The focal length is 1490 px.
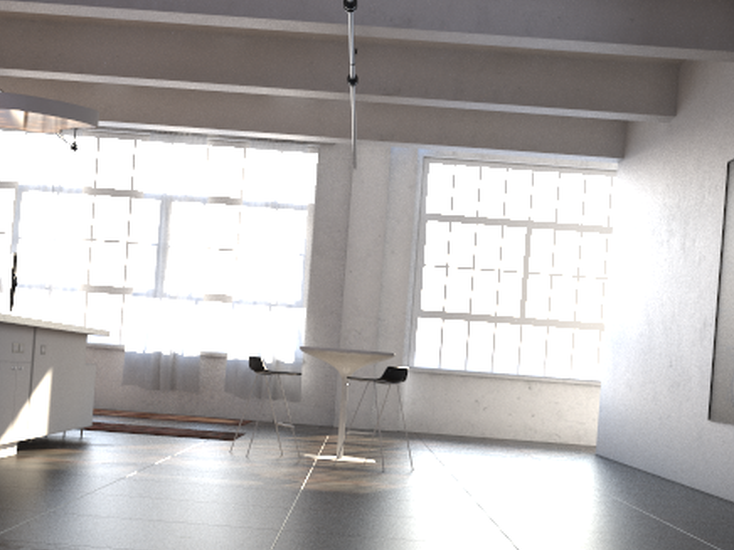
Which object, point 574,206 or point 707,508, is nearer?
point 707,508

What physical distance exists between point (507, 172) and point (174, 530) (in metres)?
14.5

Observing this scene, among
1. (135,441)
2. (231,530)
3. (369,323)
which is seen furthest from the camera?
(369,323)

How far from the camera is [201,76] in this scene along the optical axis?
1469 centimetres

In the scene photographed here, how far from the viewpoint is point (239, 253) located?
2017 centimetres

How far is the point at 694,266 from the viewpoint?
13245mm

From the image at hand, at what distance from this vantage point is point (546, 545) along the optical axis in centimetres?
710

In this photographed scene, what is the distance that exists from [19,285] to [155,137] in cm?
272

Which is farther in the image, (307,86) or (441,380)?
(441,380)

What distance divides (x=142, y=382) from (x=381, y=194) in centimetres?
408

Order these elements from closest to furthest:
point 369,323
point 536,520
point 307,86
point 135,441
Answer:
point 536,520
point 135,441
point 307,86
point 369,323

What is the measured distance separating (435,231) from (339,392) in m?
2.60

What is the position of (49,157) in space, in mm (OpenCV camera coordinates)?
(-4308, -1590, 20267)

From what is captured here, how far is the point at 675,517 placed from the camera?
30.7 feet

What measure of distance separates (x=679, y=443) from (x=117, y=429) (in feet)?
17.9

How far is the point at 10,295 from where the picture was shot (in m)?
17.7

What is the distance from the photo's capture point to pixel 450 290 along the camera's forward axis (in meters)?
20.5

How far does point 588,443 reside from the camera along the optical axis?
20.2m

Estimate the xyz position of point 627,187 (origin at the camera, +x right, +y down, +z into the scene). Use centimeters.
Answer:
(295, -99, 1713)

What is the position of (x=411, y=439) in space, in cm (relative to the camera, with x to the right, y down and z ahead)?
(53, 197, 1771)

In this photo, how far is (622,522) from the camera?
8707 mm

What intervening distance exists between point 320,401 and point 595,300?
400 centimetres

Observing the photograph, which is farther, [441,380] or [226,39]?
[441,380]
